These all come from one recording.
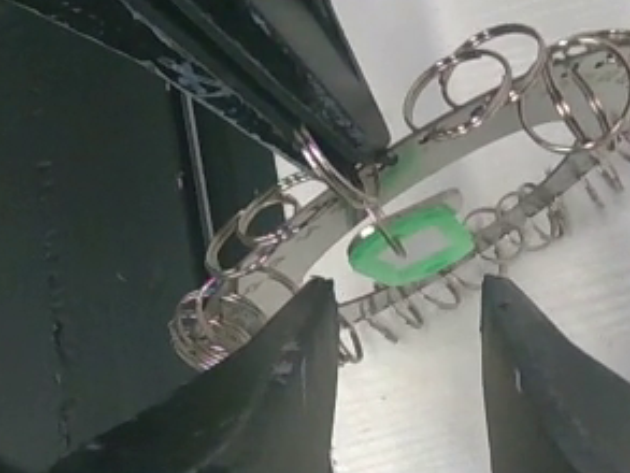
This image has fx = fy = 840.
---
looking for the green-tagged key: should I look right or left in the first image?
Right.
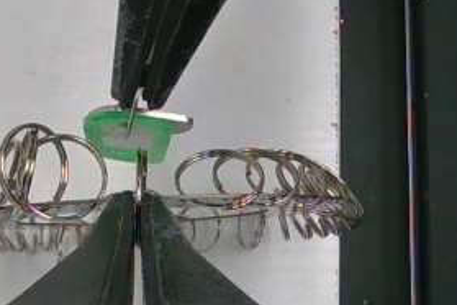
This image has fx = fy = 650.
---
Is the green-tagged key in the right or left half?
Left.
